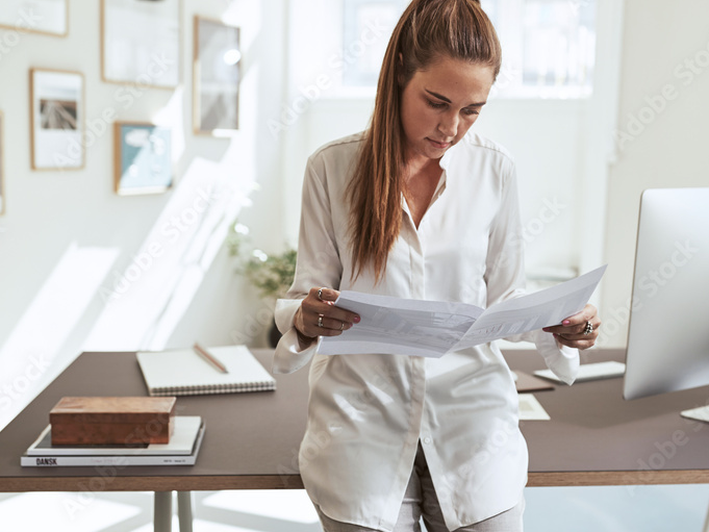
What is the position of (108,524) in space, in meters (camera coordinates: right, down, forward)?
(-0.83, 0.88, 3.00)

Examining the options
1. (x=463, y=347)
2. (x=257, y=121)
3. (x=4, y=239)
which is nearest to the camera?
(x=463, y=347)

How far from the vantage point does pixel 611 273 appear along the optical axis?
4.54m

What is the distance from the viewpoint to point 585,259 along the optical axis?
4.59m

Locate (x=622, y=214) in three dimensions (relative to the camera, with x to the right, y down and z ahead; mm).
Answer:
(1358, -259, 4429)

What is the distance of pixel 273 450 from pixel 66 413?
0.36m

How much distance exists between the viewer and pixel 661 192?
1668mm

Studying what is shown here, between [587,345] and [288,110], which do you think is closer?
[587,345]

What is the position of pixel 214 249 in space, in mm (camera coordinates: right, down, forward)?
(-738, -88, 4703)

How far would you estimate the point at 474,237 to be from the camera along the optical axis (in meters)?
1.53

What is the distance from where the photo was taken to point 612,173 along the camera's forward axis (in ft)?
14.6

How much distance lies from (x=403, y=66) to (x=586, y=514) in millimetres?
2156

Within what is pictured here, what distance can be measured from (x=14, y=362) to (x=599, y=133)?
9.60 ft

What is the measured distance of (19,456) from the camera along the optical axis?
5.04 feet

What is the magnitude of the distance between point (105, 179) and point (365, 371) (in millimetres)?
2741

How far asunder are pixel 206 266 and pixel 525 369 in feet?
9.17

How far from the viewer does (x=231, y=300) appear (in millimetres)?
4901

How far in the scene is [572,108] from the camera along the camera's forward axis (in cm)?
470

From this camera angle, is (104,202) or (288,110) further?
(288,110)

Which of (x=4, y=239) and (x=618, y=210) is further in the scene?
(x=618, y=210)

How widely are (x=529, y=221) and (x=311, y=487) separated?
12.0 feet

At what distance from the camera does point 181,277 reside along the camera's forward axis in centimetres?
446

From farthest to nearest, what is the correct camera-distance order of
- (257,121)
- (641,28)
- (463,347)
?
(257,121), (641,28), (463,347)
